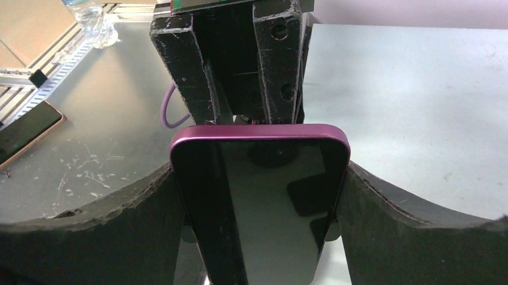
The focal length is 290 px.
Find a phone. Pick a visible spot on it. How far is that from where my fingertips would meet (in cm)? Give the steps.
Where the fingertips would meet: at (260, 160), depth ≈ 14.9 cm
Phone: at (259, 173), depth ≈ 11.2 cm
Ahead = object depth - fingertip depth = 11.2 - 14.9 = -3.7 cm
Right of the fingertips ≈ -0.1 cm
Down from the fingertips ≈ 0.1 cm
Straight-line distance = √(ahead² + right² + down²) = √((-3.7)² + (-0.1)² + 0.1²) = 3.7 cm
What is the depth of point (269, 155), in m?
0.107
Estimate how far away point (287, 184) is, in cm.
11.6
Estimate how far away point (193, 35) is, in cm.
12.5
